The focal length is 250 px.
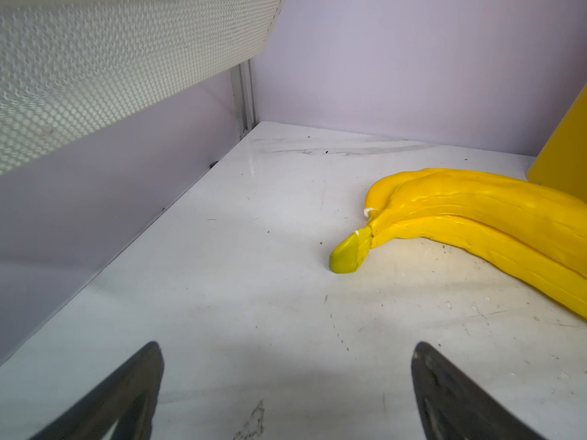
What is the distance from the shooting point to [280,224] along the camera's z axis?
10.41 inches

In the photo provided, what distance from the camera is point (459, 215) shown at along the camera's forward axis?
0.214 m

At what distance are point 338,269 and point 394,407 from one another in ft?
0.301

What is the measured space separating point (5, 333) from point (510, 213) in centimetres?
39.5

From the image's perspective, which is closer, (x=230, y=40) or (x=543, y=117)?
(x=230, y=40)

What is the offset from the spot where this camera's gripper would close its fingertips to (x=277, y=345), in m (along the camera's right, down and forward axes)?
(-0.010, 0.032, 0.077)

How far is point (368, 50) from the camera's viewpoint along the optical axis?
384mm

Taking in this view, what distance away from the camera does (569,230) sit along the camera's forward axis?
0.534 feet

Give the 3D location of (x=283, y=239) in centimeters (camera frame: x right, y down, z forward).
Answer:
(-1.0, 1.8, 25.0)

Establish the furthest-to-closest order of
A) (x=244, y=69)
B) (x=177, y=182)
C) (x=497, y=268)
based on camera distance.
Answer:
1. (x=244, y=69)
2. (x=177, y=182)
3. (x=497, y=268)

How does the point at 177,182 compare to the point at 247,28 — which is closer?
the point at 247,28

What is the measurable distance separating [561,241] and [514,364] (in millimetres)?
82

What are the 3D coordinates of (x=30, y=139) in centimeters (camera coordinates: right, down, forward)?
(-11.6, -3.3, 10.7)

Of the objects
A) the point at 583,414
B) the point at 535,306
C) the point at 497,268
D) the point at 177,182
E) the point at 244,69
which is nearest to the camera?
the point at 583,414

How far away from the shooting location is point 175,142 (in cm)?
33.0

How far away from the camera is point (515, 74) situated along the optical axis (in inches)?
13.40

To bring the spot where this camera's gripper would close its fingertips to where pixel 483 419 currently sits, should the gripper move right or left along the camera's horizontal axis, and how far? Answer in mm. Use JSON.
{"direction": "right", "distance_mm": 51}

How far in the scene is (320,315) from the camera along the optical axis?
0.190 metres

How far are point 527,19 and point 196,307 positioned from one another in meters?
0.485

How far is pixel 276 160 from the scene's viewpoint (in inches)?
14.35

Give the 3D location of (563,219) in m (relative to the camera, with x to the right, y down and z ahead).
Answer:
(0.178, 0.000, 0.165)

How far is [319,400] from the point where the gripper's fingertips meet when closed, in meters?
0.074

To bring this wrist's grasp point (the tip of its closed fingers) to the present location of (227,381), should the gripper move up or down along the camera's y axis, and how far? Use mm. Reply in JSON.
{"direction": "down", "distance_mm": 45}

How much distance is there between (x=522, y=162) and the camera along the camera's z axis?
345 millimetres

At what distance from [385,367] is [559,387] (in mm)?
104

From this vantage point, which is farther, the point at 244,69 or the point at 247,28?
the point at 244,69

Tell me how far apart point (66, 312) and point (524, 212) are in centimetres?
35.5
